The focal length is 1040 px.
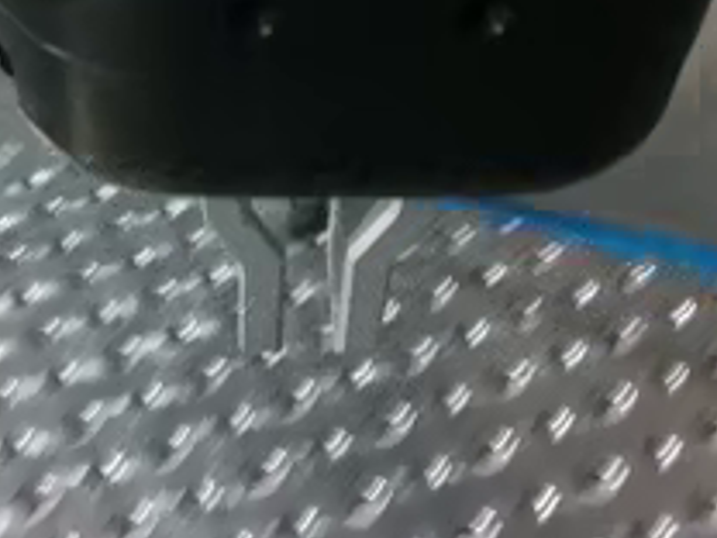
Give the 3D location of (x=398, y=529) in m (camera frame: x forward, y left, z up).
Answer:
(0.191, -0.007, -0.047)

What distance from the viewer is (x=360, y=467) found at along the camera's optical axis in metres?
0.201

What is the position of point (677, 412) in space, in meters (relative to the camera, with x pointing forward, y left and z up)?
(0.214, -0.062, -0.028)

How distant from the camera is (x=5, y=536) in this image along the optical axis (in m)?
0.190

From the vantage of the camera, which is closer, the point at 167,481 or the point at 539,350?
the point at 167,481

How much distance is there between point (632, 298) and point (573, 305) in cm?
1.3

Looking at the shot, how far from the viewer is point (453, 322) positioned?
0.231 metres

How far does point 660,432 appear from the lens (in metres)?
0.210

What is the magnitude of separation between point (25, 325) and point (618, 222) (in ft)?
0.463

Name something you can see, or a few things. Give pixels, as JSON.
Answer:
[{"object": "cable", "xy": [691, 250]}]

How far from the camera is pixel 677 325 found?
23.2cm

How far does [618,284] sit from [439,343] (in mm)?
44

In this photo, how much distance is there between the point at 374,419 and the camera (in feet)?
0.689

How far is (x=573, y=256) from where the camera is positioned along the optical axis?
0.248 meters

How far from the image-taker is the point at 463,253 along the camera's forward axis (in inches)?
9.81

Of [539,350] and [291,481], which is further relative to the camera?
[539,350]

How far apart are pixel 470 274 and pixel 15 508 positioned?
0.112 meters

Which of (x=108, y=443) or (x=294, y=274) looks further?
(x=294, y=274)
